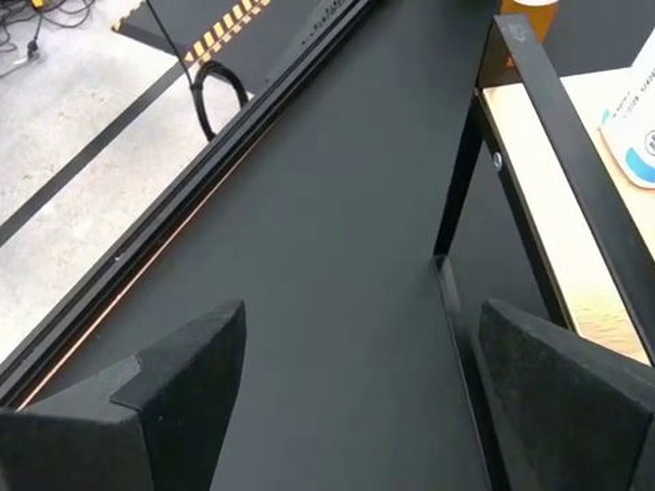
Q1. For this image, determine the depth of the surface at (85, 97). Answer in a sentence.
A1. The camera sees the surface at (85, 97) at a depth of 164.4cm.

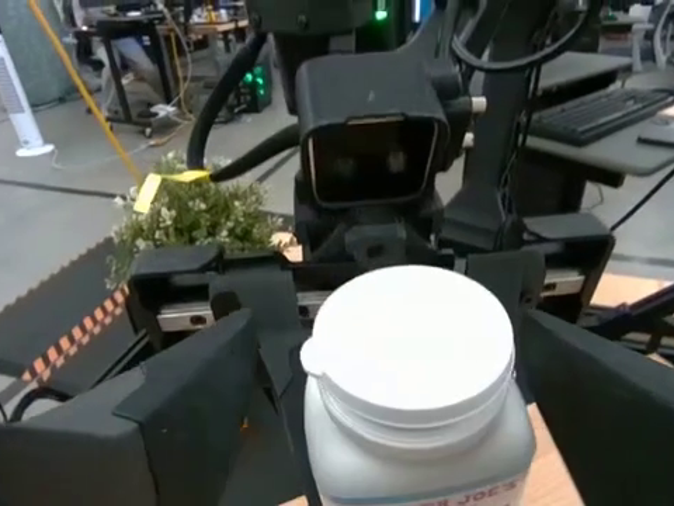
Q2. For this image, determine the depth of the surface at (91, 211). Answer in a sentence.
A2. The camera sees the surface at (91, 211) at a depth of 280.0cm.

